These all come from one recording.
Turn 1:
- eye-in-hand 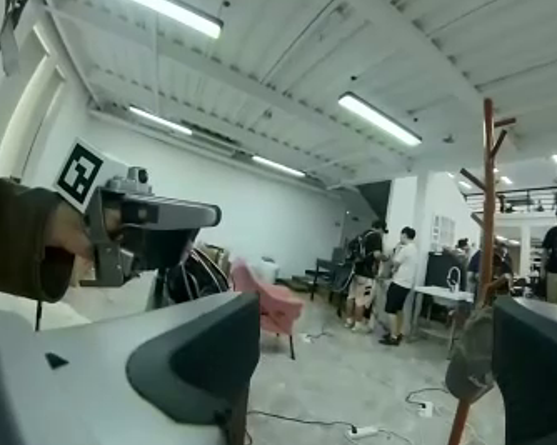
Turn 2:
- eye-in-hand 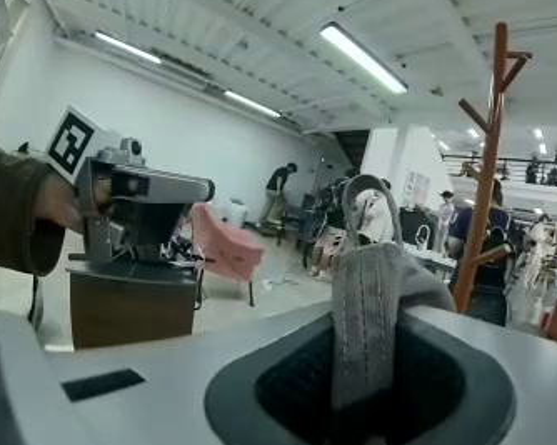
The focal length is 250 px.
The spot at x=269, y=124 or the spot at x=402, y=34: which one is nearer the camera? Should be the spot at x=402, y=34.
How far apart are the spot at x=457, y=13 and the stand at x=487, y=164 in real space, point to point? They're about 1.92 m apart.
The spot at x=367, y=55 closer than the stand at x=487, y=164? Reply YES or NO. NO.
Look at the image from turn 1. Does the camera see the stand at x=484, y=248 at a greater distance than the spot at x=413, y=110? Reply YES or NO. NO.
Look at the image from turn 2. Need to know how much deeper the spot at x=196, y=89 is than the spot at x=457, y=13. 3.38 m behind.
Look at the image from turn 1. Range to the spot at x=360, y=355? 2.73 m from the camera.
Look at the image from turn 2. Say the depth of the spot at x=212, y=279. The camera is 2.98 m from the spot at x=212, y=279.
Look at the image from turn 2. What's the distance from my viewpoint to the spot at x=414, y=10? Roughly 1.41 m from the viewpoint.
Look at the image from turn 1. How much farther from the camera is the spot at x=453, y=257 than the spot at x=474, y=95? Close to 1.35 m.
